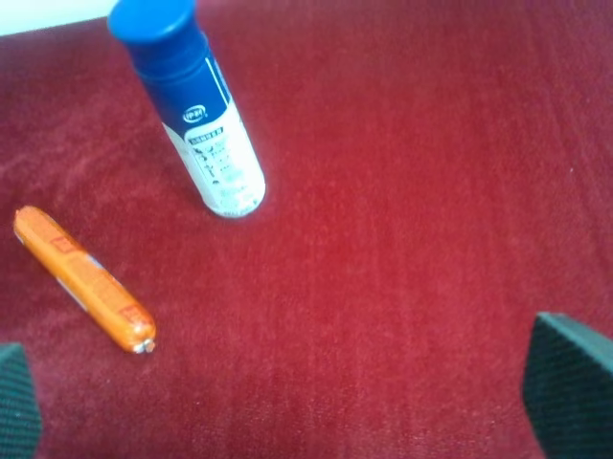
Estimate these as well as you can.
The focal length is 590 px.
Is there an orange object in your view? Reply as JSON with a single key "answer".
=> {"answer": "yes"}
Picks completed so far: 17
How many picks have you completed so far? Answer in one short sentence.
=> I have completed 17 picks so far.
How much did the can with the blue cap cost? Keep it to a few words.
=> Can't tell from the photo.
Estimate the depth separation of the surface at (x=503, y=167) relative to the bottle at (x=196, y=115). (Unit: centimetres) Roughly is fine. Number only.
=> 8
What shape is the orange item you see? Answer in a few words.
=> A long, thin cylinder.
